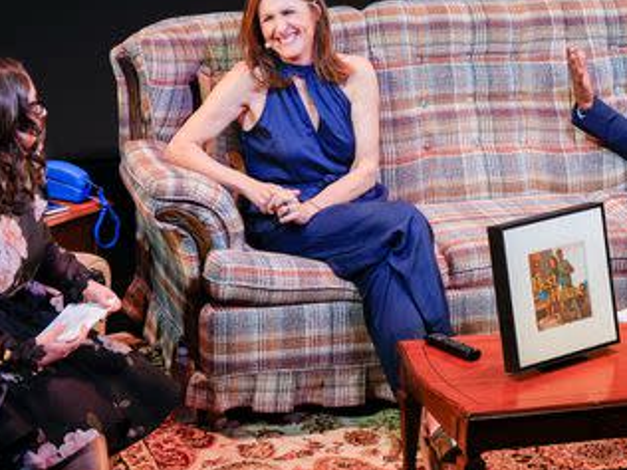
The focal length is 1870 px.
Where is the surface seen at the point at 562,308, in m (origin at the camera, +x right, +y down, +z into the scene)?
(0.61, 0.18, 4.57)

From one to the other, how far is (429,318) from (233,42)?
1.13 meters

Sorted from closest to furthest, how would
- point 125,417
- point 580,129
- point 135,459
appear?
point 125,417 < point 135,459 < point 580,129

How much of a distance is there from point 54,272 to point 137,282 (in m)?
1.57

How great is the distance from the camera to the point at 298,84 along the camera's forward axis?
5.47 m

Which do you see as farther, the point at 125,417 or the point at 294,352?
the point at 294,352

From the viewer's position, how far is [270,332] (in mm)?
5199

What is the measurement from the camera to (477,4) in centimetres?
603

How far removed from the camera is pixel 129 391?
4310 mm

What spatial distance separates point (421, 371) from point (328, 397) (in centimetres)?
82

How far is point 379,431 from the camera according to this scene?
5.26 metres

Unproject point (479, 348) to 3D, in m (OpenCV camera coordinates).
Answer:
(0.42, 0.29, 4.71)

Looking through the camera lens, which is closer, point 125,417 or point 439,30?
point 125,417

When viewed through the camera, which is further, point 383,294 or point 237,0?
point 237,0

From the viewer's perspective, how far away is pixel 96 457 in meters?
4.17

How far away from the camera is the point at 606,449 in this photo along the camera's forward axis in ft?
16.7

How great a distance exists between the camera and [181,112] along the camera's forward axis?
5.66 m

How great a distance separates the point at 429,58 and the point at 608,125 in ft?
1.99

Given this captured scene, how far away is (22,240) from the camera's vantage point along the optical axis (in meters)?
4.30

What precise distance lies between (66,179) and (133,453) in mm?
1024

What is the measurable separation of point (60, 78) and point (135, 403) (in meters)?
2.17

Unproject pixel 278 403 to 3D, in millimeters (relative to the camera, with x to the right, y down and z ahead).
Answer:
(-98, 477, 5297)

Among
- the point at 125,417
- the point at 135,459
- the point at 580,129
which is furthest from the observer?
the point at 580,129
